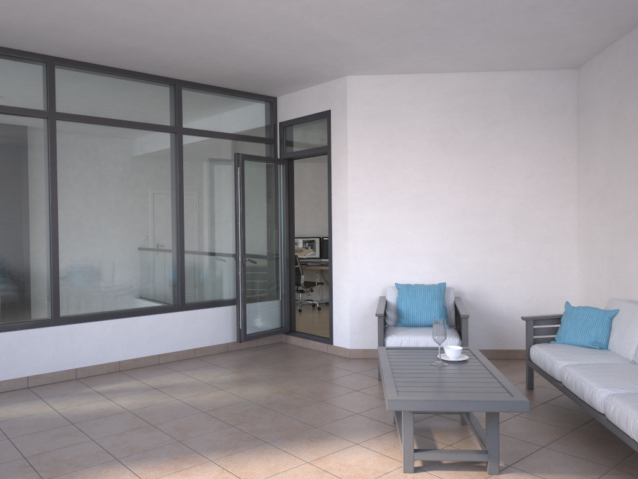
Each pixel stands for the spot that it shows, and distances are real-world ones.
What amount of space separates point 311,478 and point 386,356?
41.0 inches

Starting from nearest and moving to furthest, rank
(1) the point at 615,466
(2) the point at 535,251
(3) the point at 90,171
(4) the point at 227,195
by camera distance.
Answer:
(1) the point at 615,466, (3) the point at 90,171, (2) the point at 535,251, (4) the point at 227,195

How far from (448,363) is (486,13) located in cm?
253

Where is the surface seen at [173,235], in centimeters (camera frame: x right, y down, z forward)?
(-150, -4, 571)

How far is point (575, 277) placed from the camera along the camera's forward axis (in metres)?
5.53

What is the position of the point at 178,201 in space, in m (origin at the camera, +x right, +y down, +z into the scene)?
(-1.45, -0.39, 5.72)

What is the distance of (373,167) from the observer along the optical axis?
5.65m

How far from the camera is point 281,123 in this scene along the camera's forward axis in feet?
21.3

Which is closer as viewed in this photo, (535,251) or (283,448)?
(283,448)

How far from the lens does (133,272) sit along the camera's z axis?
214 inches

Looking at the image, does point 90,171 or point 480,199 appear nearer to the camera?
point 90,171

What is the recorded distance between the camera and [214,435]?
11.9 ft

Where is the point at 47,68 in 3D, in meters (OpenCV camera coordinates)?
(-2.41, -1.51, 4.89)

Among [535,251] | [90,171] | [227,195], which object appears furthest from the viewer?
[227,195]

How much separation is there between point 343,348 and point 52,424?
2858mm

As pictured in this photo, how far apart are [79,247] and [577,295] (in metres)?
4.84

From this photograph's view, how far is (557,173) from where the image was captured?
552cm

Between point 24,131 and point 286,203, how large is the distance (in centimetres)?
275

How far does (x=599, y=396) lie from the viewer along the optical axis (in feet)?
10.6

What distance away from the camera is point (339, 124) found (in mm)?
5748

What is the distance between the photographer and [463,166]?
220 inches

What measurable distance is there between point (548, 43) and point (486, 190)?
148 centimetres

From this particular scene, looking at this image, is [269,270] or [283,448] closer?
[283,448]
